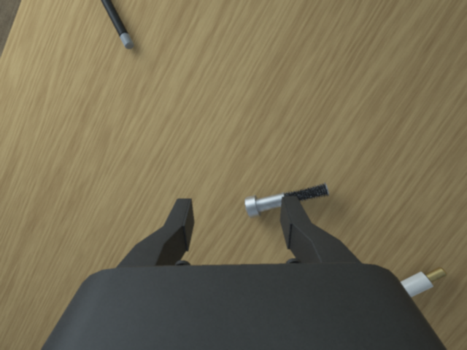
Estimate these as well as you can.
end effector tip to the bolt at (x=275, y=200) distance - 4.7 cm
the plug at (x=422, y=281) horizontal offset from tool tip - 11.5 cm to the right
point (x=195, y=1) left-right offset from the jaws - 3.0 cm to the left
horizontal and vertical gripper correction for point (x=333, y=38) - 6.6 cm to the right / 8.0 cm up
